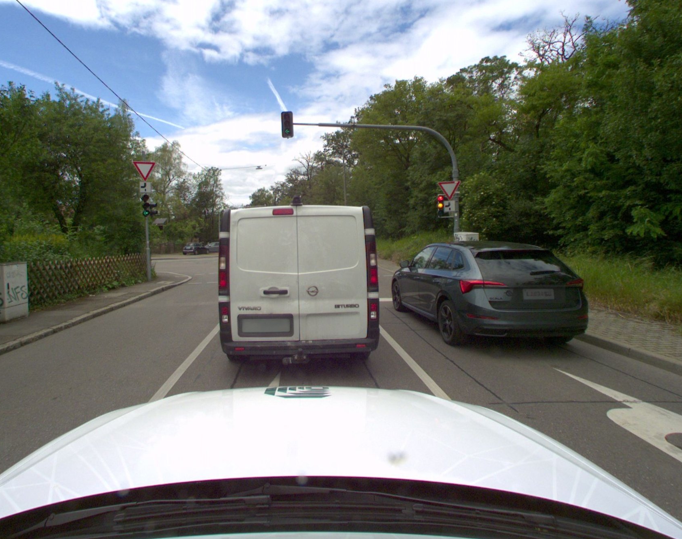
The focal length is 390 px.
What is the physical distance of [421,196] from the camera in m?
24.0

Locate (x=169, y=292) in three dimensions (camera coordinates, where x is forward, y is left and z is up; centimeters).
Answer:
(1202, 552, -72)

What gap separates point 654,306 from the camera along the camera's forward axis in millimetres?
7027

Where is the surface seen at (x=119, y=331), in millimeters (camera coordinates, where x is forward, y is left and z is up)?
(6709, 4018, -1097)

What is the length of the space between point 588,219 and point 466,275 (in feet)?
36.5

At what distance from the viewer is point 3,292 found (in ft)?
22.1

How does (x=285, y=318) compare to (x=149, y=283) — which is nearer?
(x=285, y=318)

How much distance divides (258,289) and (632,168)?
12.5 metres

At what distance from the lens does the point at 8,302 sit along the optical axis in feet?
22.3

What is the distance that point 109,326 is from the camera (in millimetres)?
7097

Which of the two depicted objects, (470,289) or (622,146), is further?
(622,146)

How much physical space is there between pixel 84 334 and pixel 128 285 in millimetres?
6500

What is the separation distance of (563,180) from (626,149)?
103 inches

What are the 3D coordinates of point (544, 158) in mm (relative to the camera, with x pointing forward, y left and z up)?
(18304, -8721, 4908)

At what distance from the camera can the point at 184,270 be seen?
20590 millimetres

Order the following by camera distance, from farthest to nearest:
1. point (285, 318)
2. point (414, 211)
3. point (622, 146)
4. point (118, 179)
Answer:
point (414, 211) → point (118, 179) → point (622, 146) → point (285, 318)

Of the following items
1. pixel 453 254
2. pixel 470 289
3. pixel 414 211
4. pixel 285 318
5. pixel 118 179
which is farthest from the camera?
pixel 414 211

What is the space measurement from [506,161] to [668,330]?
47.8 feet

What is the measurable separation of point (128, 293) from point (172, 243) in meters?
35.8

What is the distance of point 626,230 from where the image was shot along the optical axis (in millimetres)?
12244

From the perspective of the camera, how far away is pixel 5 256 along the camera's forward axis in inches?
294

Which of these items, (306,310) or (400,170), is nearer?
(306,310)

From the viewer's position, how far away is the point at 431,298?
6.54m
